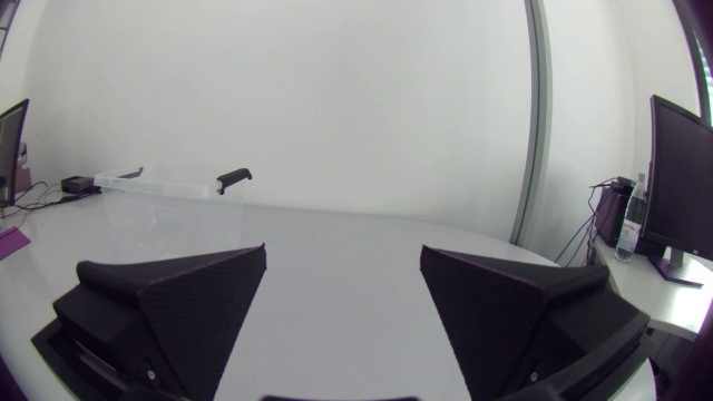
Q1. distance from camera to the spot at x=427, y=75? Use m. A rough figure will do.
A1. Roughly 0.73 m

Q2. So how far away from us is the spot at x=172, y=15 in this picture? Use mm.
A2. Roughly 628 mm

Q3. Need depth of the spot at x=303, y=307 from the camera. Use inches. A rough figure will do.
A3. Roughly 13 in

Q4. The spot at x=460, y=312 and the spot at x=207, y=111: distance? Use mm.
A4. Roughly 883 mm

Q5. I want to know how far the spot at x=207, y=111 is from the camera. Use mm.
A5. Roughly 733 mm

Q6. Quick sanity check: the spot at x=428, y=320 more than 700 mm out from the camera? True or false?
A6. False

